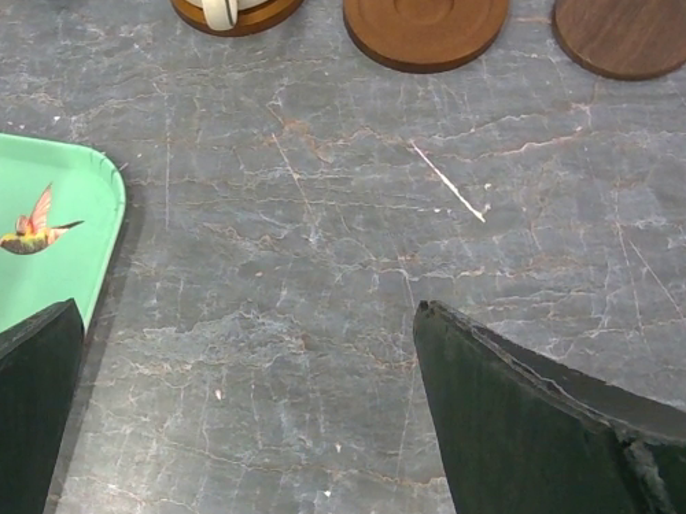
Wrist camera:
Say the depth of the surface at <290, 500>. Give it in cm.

Approximately 31.7 cm.

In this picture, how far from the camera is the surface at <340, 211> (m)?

That's 0.371 m.

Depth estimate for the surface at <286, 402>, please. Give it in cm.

The depth is 33.4 cm.

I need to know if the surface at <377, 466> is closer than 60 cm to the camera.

yes

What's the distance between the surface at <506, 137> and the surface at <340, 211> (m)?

Just about 0.114 m.

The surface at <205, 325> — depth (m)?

Estimated at 0.347 m.

